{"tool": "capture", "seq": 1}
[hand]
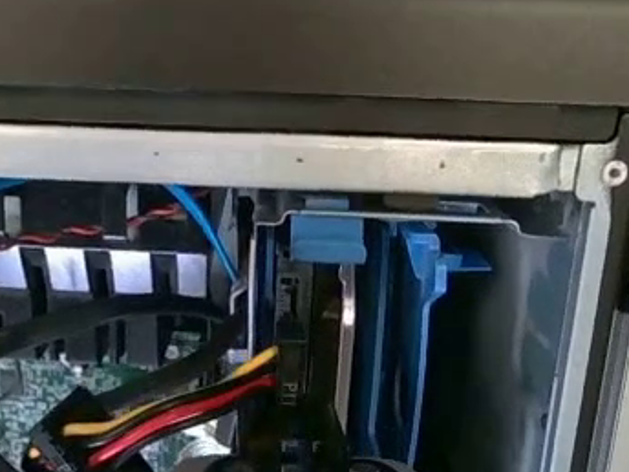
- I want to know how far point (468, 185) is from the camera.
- around 14.6 centimetres
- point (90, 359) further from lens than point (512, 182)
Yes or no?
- yes
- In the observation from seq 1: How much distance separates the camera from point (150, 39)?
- around 13.4 centimetres
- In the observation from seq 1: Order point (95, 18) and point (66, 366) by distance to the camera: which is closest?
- point (95, 18)
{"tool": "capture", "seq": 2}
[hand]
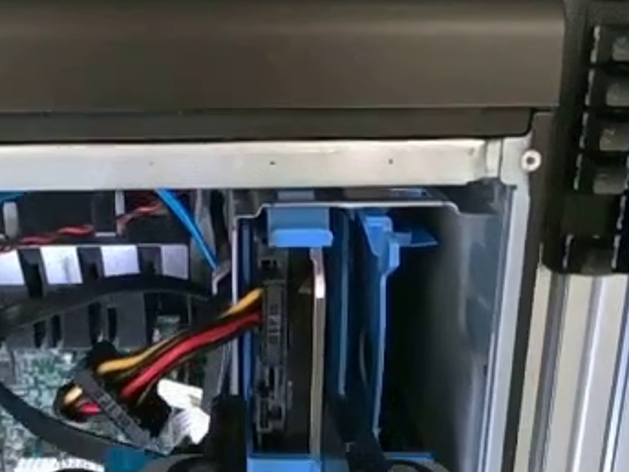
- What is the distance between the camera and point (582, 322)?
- around 39.4 centimetres
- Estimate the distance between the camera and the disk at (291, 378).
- around 20.7 centimetres
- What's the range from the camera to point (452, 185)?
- around 19.5 centimetres
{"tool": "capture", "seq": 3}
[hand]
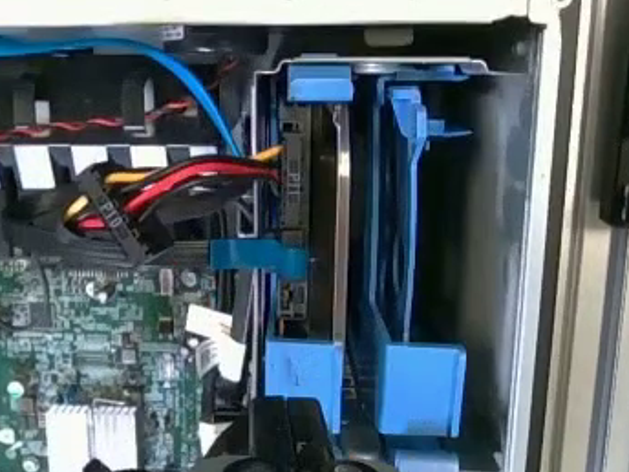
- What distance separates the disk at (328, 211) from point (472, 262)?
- around 6.1 centimetres
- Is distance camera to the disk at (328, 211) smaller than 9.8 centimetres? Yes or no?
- no
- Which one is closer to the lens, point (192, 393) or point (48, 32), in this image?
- point (48, 32)
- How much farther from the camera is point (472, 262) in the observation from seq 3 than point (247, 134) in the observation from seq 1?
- 9.3 centimetres
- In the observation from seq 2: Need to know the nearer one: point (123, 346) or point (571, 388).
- point (123, 346)
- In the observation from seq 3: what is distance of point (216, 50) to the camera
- around 19.6 centimetres
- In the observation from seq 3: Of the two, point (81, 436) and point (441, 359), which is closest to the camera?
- point (441, 359)
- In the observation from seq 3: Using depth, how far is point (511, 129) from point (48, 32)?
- around 12.5 centimetres
